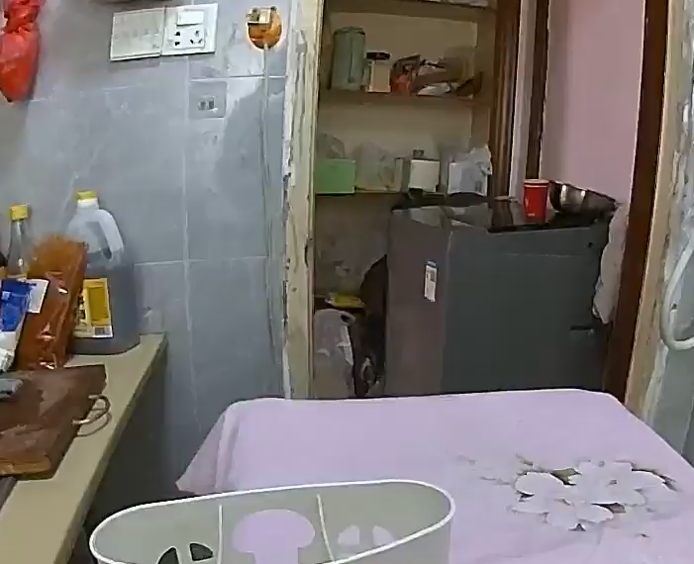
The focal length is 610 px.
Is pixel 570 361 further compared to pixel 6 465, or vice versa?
pixel 570 361

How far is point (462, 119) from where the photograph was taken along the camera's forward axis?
2374mm

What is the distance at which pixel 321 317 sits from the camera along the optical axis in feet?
6.833

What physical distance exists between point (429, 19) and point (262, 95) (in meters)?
1.576

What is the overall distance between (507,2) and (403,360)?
1439 mm

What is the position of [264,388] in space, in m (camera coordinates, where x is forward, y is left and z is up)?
(1.060, 0.146, -0.183)

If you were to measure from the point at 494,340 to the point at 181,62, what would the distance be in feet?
3.228

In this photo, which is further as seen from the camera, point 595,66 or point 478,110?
point 478,110

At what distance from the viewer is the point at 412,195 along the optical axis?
87.88 inches

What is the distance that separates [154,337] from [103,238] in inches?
7.60

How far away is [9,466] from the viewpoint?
20.73 inches

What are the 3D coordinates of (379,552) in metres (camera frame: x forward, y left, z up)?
(0.259, -0.013, -0.123)

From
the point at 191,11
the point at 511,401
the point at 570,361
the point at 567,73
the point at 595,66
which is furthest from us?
the point at 567,73

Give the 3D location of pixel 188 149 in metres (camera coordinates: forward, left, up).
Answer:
(0.956, 0.257, 0.222)

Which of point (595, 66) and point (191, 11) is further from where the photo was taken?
point (595, 66)

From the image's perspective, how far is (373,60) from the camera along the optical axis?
2.260 meters

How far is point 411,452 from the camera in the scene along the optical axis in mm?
605

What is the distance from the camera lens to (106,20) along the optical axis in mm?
888

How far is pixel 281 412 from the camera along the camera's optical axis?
0.673m

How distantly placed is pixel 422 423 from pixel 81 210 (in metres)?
0.615

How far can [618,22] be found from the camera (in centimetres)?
153.4

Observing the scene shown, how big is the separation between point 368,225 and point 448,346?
3.098 ft

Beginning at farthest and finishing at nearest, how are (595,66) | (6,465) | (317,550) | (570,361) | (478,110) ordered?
(478,110) → (595,66) → (570,361) → (6,465) → (317,550)
